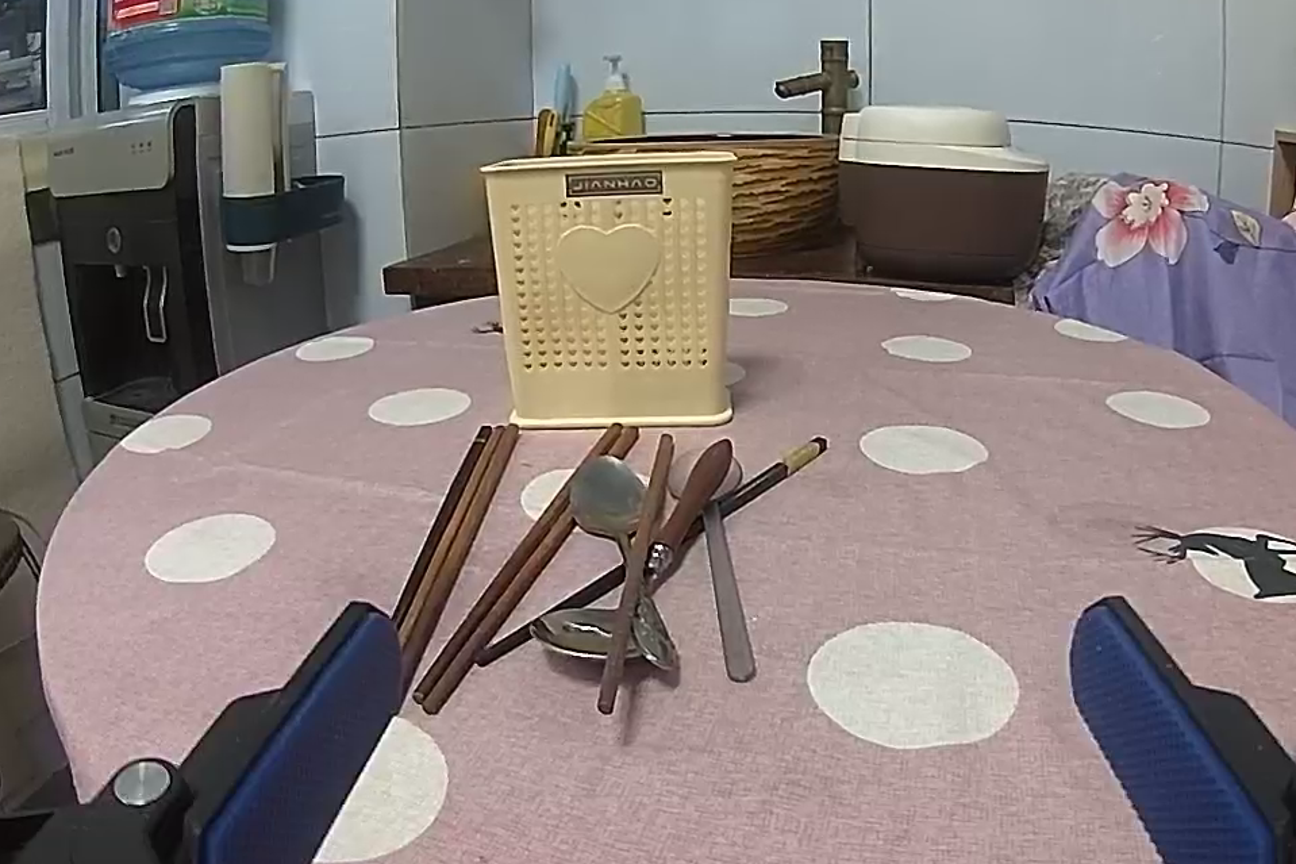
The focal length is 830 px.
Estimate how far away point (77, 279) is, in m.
0.918
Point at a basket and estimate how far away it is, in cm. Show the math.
Location: (610, 249)
Opposite edges: (499, 290), (727, 287)
Apparent span = √((727 - 499)² + (290 - 287)²) = 228 px
True span ≈ 13.1 cm
Distance = focal length × true span / apparent span = 830 × 13.1 / 228 = 47.7 cm
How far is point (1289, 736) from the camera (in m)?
0.209
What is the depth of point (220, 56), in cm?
91.9
